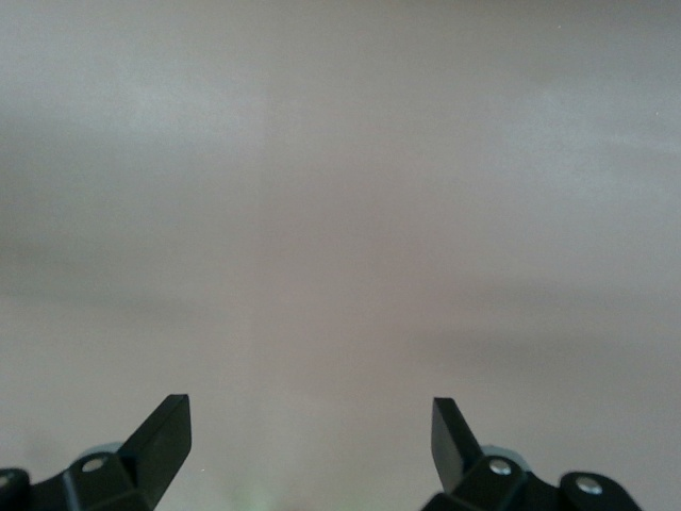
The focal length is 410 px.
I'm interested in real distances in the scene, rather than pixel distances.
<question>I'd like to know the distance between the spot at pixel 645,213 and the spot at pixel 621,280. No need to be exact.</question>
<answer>About 96 millimetres apart.</answer>
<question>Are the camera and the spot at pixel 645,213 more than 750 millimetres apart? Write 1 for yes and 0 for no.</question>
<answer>0</answer>
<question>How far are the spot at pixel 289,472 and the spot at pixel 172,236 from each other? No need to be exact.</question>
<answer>Somewhere around 408 millimetres.</answer>
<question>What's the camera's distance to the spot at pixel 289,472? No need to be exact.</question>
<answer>It's 650 millimetres away.</answer>
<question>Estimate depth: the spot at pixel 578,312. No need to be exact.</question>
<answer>About 585 millimetres from the camera.</answer>
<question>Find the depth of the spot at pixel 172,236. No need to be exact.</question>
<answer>Approximately 585 millimetres.</answer>
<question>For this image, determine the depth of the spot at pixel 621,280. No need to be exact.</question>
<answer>Close to 574 millimetres.</answer>
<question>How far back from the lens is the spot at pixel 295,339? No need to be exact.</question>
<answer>I'd estimate 608 millimetres.</answer>
